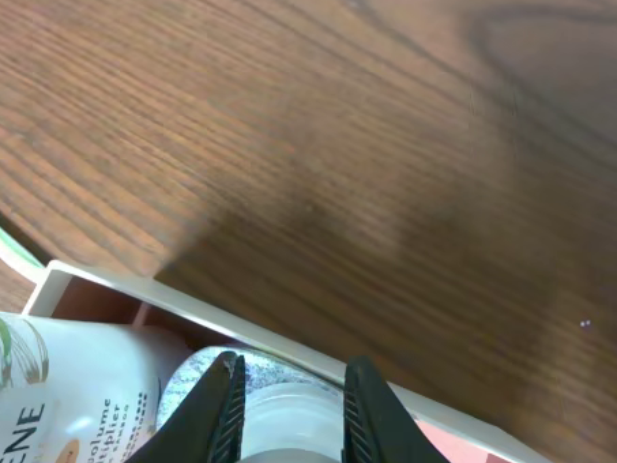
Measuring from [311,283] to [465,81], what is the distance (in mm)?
140

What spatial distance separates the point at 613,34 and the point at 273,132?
197mm

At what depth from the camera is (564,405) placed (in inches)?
8.55

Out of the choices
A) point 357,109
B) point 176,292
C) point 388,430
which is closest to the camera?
point 388,430

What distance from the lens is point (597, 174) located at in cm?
23.6

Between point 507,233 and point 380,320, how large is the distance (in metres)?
0.080

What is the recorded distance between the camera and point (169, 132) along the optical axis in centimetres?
24.3

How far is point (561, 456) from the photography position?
213mm

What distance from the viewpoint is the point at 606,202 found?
0.234 metres

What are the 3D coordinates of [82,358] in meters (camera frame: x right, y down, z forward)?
(-0.054, 0.030, 0.103)

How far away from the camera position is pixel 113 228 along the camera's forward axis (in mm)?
234

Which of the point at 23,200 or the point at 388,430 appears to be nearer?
the point at 388,430

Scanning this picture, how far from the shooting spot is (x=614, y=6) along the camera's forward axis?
0.253 metres

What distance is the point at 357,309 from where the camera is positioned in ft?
0.740

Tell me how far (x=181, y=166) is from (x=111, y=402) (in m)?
0.152

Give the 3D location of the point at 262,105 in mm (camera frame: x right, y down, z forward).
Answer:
(-26, -70, 245)

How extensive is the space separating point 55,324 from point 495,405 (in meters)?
0.199

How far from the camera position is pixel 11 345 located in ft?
0.257

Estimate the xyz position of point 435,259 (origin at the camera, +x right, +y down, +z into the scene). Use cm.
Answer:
(6.5, 1.4, 23.0)

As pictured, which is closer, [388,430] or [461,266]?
[388,430]

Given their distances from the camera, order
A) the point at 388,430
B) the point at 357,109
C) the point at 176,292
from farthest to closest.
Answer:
1. the point at 357,109
2. the point at 176,292
3. the point at 388,430

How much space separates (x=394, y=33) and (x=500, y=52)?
6.0 cm

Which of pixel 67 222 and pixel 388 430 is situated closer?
pixel 388 430
